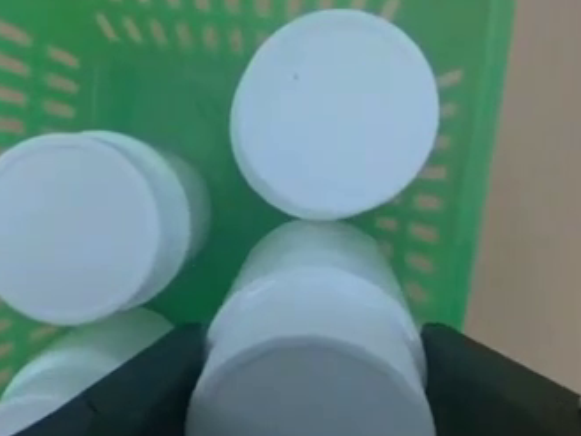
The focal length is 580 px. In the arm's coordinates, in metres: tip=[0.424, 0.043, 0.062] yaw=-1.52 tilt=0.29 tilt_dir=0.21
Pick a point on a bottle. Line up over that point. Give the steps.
Bottle: pixel (309, 415)
Spot straight below the gripper: (307, 365)
Offset right in the picture ≈ -0.001 m
Offset up in the picture ≈ 0.000 m
Picture right, in the arm's axes = (cos(yaw), sin(yaw)) = (cos(-1.52), sin(-1.52)) = (0.051, -0.999)
Picture up, in the arm's axes = (-sin(yaw), cos(yaw)) = (0.999, 0.051)
Move = offset right × picture right + offset up × picture up = -0.001 × (0.051, -0.999) + 0.000 × (0.999, 0.051) = (0.000, 0.001) m
Target = tip + move = (0.424, 0.043) + (0.000, 0.001) = (0.424, 0.044) m
Distance to move = √(0.000² + 0.001²) = 0.001 m
Lined up to begin with (within 0.02 m)? 0.001 < 0.02, so yes
